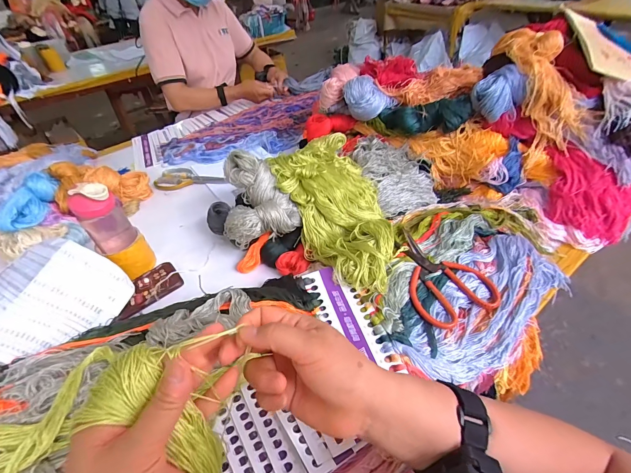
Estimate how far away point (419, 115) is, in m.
0.695
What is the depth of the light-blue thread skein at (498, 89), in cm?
67.1
